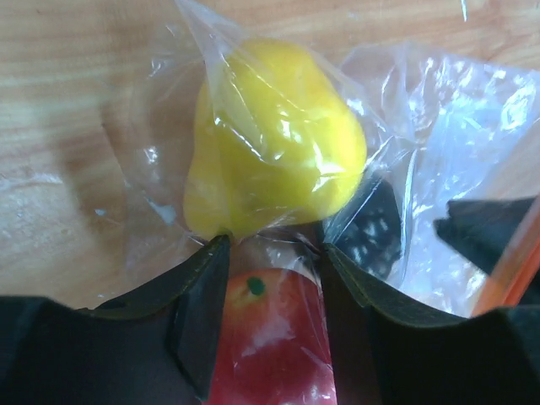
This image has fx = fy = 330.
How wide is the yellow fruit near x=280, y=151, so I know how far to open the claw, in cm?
Around 6.6 cm, I'd say.

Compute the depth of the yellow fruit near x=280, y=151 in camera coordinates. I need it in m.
Around 0.112 m.

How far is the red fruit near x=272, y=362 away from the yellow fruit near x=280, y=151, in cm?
I get 7.3 cm.

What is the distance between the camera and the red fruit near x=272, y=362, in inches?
That's 4.5 in.

